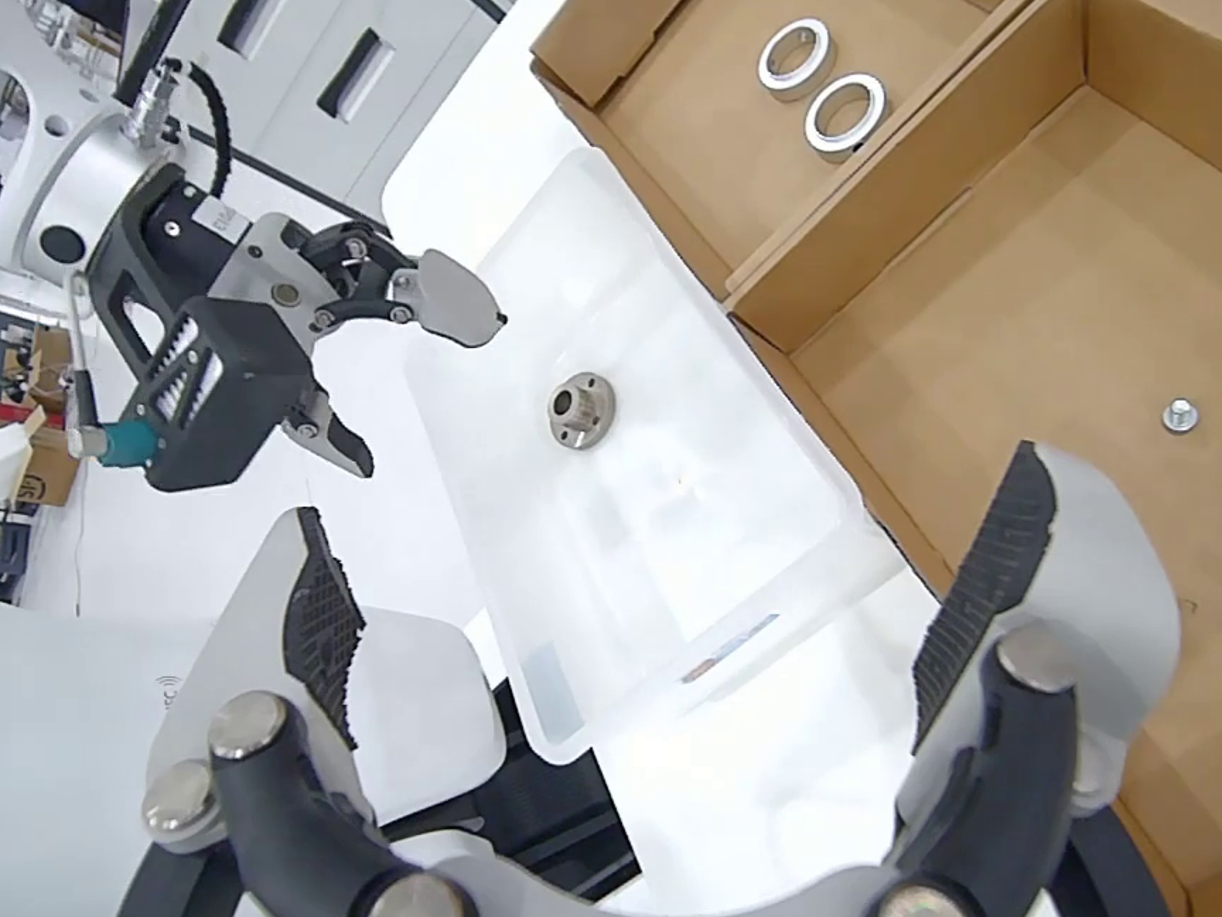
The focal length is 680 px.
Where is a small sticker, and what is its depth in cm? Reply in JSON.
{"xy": [212, 212], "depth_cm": 28.0}
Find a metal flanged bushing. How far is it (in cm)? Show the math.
Position in the image: (866, 82)
Edges: (812, 146), (879, 79)
Span in pixels = sqrt((879 - 812)^2 + (146 - 79)^2) = 95 px
Actual span: about 5.3 cm
Distance = focal length * actual span / span in pixels = 680 * 5.3 / 95 = 37.9 cm
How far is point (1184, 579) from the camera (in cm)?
26.4
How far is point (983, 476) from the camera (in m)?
0.32
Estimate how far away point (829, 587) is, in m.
0.33
